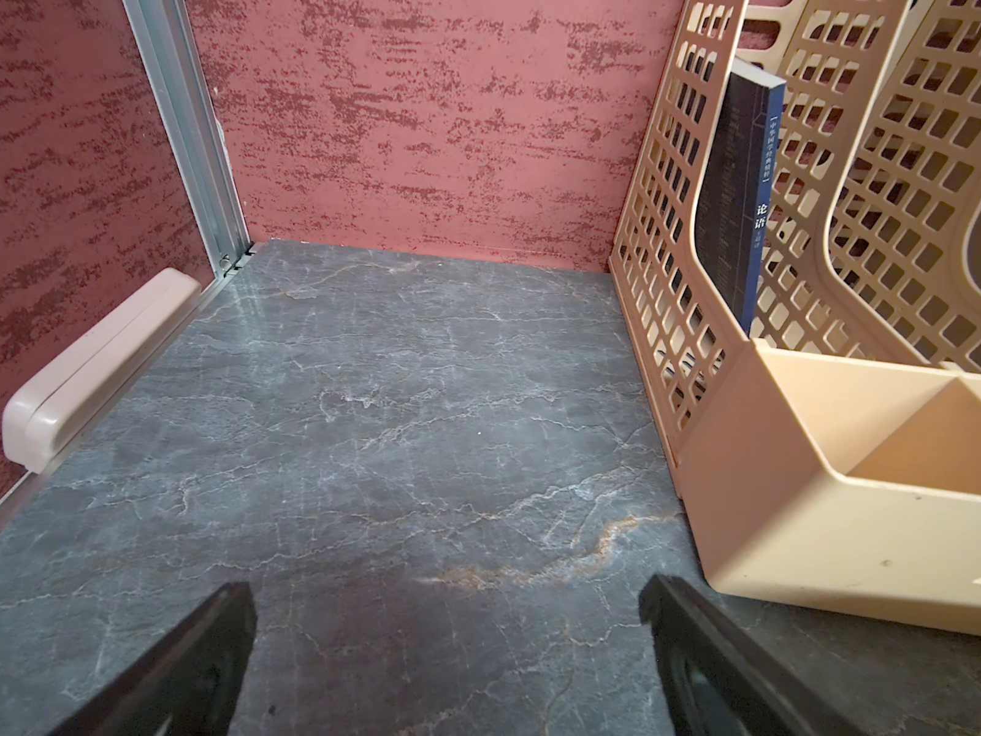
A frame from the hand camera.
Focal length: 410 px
Centering the tool tip on the beige bar near x=96, y=368 calls for a sideways translation of 9.3 inches left.
The left-right offset of the beige slotted file rack near x=823, y=496 with respect to the end effector is 5.0 inches right.
Ignoring sideways offset, the beige bar near x=96, y=368 is ahead of the fingertips along the tool axis by 7.1 inches.
